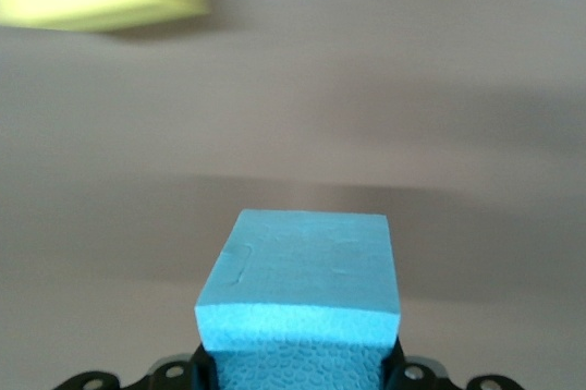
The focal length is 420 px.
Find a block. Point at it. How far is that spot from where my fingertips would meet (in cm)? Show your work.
Where the fingertips would meet: at (308, 334), depth: about 16.4 cm
Block: at (297, 315), depth: about 11.6 cm
Ahead = object depth - fingertip depth = 11.6 - 16.4 = -4.8 cm
Right of the fingertips: about 0.0 cm
Down from the fingertips: about -2.3 cm
Distance = sqrt(ahead^2 + right^2 + down^2) = sqrt((-4.8)^2 + 0.0^2 + (-2.3)^2) = 5.3 cm
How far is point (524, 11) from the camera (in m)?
0.217
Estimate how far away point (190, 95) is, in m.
0.236
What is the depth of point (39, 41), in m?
0.230
